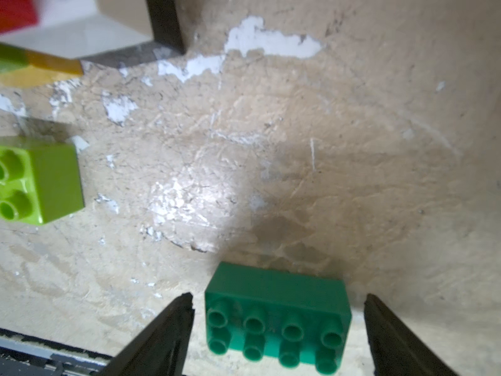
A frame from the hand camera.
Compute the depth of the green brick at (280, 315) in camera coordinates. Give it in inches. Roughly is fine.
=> The camera is 3 in from the green brick at (280, 315).
